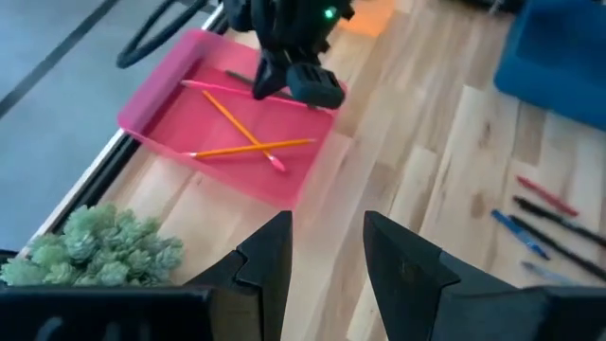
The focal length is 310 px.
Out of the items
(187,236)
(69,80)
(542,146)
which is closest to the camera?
(187,236)

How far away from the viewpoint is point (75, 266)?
0.263 metres

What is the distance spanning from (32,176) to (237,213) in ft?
4.745

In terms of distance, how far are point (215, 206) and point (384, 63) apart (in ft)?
1.175

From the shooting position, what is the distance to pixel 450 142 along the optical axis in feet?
1.507

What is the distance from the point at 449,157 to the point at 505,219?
0.110 meters

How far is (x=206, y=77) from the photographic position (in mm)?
493

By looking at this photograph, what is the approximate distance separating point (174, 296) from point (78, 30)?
220.5 cm

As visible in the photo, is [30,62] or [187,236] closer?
[187,236]

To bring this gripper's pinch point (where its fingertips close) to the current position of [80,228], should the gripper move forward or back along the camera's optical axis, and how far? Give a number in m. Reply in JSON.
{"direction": "forward", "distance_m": 0.159}

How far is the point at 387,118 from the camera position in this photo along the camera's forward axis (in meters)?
0.473

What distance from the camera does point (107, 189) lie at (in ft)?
1.372

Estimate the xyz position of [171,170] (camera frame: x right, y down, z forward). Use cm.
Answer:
(-18.8, -0.5, 43.3)

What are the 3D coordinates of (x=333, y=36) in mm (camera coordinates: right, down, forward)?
(50, -241, 538)

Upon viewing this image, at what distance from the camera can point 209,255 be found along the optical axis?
0.388 m

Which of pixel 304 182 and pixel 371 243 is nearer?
pixel 371 243

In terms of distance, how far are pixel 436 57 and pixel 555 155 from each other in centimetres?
23.8

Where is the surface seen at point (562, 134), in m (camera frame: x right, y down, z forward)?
(0.398, -0.061, 0.469)

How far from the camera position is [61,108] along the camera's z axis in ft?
4.841

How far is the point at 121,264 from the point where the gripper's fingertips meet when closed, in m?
0.228

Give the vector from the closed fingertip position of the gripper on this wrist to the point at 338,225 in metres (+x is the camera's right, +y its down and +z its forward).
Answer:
(0.034, 0.050, 0.297)

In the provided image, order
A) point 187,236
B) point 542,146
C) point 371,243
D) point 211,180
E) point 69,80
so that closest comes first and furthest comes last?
1. point 371,243
2. point 187,236
3. point 211,180
4. point 542,146
5. point 69,80

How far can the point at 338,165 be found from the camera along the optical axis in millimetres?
441

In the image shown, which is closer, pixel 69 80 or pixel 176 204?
pixel 176 204

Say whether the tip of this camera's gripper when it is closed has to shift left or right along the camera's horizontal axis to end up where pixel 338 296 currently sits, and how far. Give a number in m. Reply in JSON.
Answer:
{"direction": "right", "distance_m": 0.031}

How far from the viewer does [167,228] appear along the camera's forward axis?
400 millimetres

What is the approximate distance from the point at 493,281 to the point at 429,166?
40.9 centimetres
